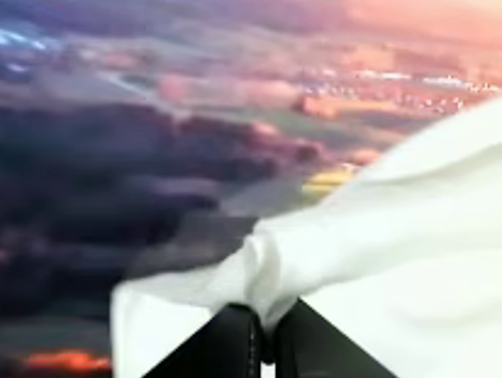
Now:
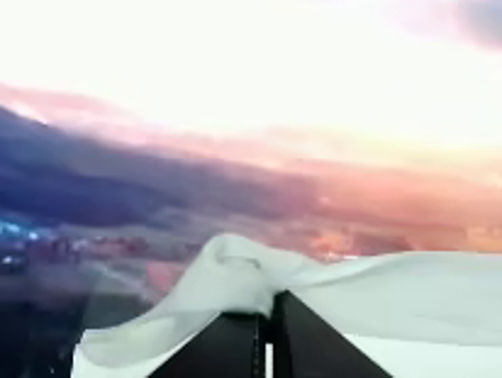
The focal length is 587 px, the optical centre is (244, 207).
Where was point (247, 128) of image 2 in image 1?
out of view
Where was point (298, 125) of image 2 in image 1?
out of view
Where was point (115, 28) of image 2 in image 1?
out of view
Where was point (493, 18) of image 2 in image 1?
out of view
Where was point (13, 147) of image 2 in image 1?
out of view
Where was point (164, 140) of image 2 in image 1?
out of view
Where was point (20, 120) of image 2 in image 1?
out of view
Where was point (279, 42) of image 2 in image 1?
out of view
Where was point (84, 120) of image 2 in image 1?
out of view
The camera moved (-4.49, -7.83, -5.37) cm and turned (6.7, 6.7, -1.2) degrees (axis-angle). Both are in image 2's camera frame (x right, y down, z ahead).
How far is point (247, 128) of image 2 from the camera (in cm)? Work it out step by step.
Match in image 1: out of view, so can't triangulate
Depth ≈ 38.4 cm
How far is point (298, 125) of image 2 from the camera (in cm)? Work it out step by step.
Match in image 1: out of view, so can't triangulate
Depth ≈ 39.5 cm
